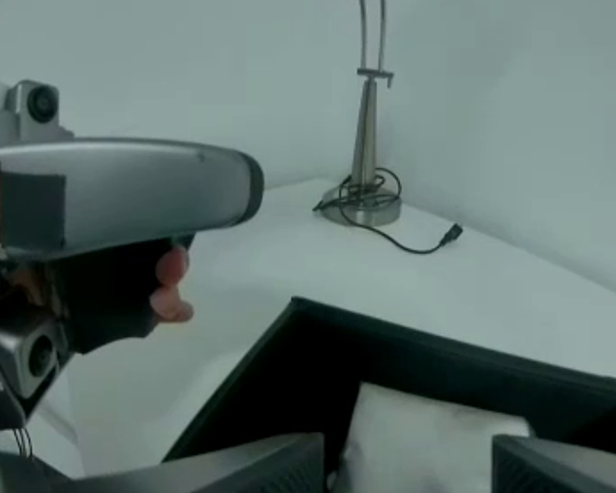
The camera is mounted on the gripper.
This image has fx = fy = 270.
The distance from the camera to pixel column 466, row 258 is 35.4 cm.
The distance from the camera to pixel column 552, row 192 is 32.4 cm.
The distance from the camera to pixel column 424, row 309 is 27.0 cm.
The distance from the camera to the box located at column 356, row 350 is 13.4 cm.
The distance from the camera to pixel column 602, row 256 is 26.6 cm.
